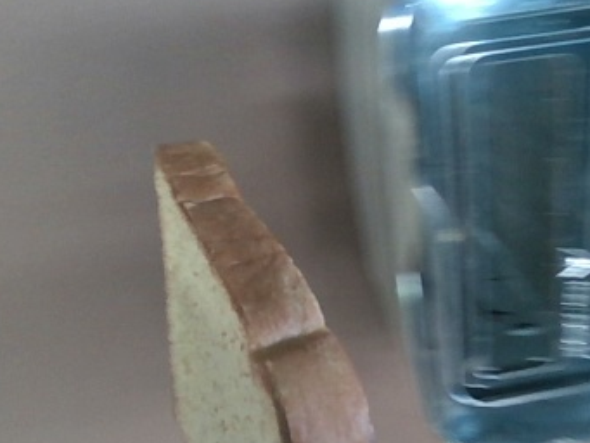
Find a slice and give the pixel.
=> column 255, row 388
Does pixel column 198, row 113 fall at a range of less than 700 millimeters from the camera?
=> yes
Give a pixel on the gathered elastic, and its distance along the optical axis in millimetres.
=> gathered elastic not found
